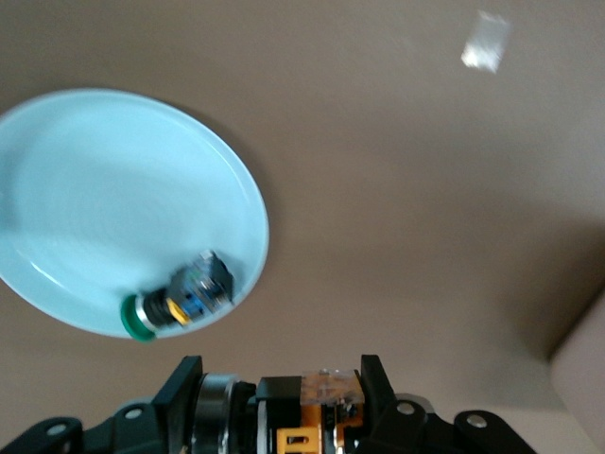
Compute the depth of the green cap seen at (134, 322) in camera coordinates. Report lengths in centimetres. 26.8
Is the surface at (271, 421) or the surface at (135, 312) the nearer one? surface at (271, 421)
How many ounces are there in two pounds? 32 ounces
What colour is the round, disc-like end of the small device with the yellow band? Green
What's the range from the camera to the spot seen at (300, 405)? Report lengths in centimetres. 12.0
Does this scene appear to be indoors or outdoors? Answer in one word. Indoors
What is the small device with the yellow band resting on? It is resting on a light blue plate.
